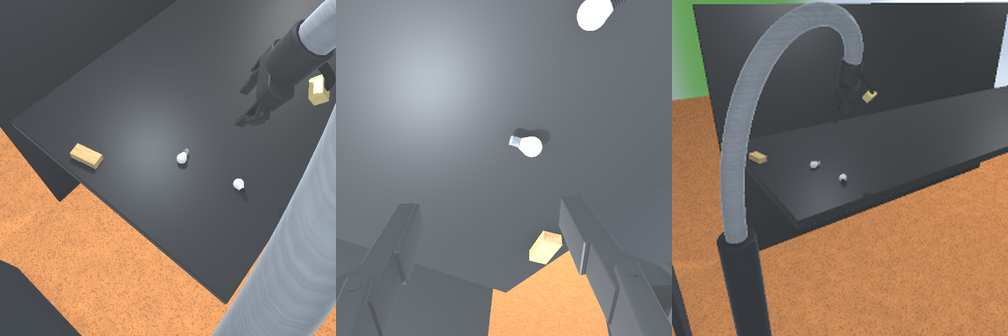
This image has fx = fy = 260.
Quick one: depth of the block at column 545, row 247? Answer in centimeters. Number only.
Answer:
43.7
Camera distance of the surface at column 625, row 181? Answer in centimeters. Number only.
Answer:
35.2
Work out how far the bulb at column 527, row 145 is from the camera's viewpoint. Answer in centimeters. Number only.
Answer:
30.0
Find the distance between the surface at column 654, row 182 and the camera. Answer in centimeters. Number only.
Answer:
35.0
